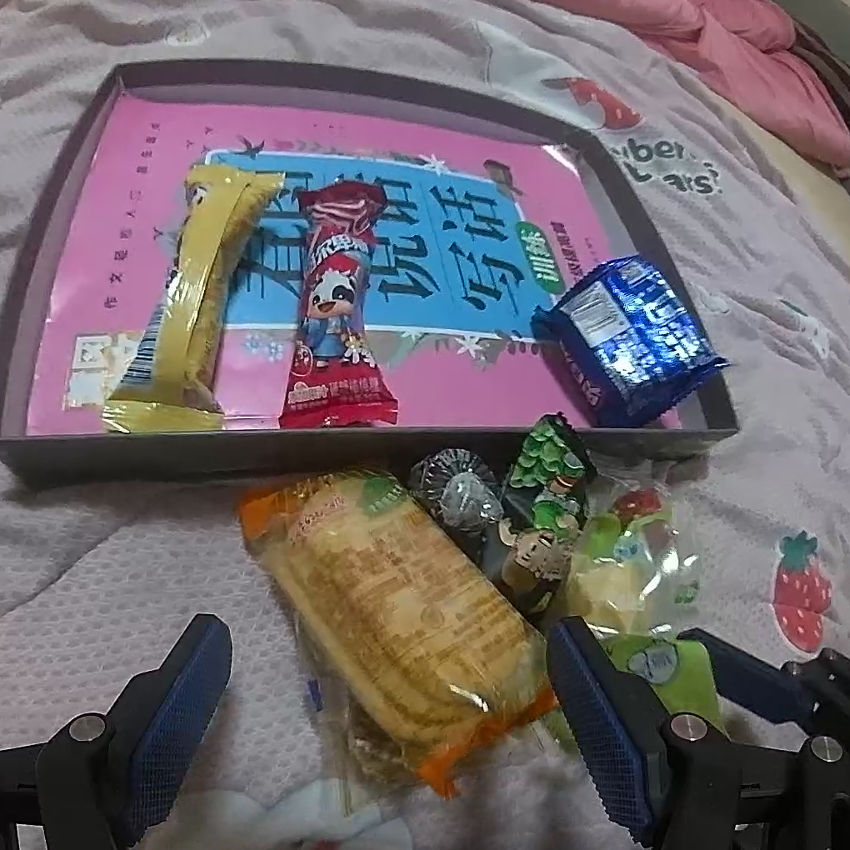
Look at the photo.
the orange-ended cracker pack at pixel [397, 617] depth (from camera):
124 millimeters
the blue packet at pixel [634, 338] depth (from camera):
191 millimeters
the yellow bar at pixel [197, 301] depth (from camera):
145 millimeters
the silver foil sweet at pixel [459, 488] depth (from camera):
149 millimeters
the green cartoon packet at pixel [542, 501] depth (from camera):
162 millimeters
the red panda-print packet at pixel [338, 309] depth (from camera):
163 millimeters
